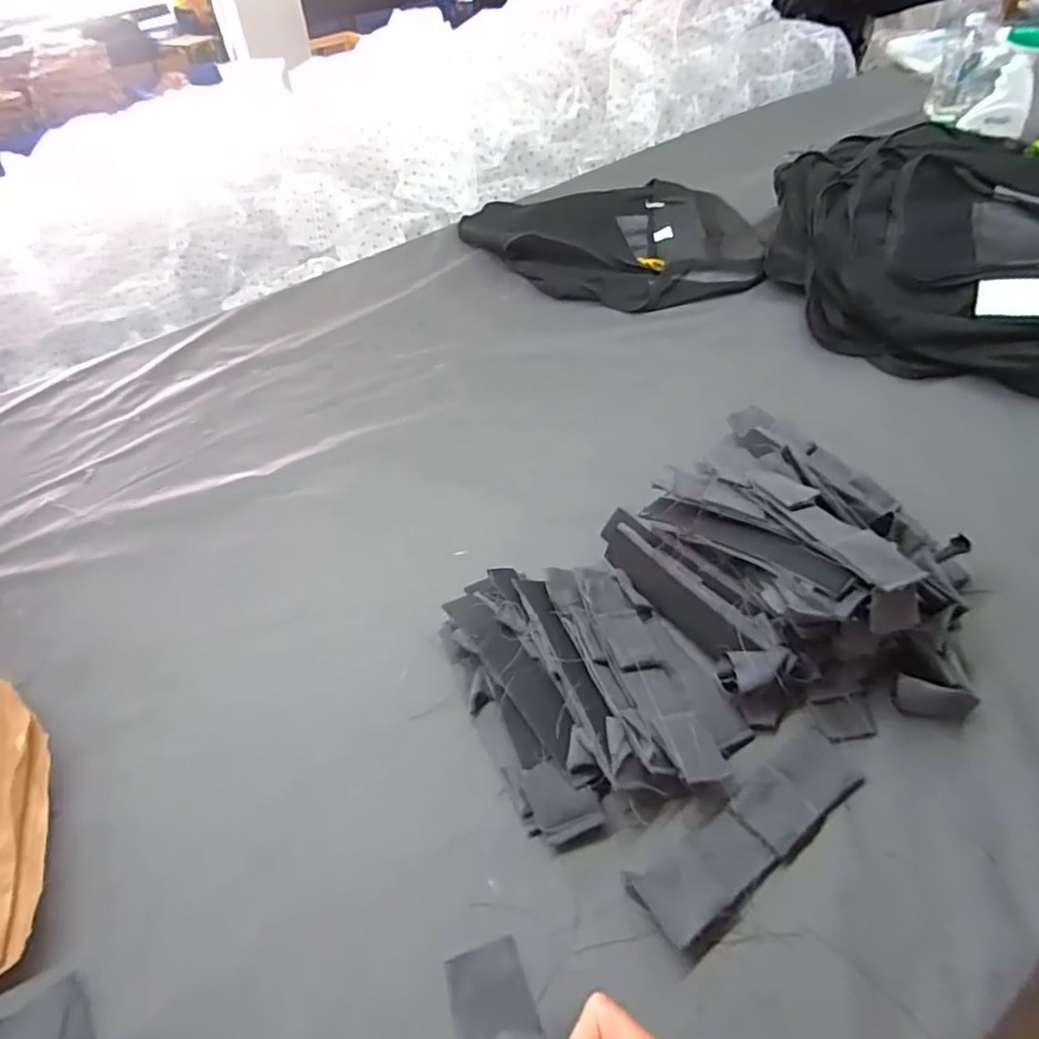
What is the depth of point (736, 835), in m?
0.436
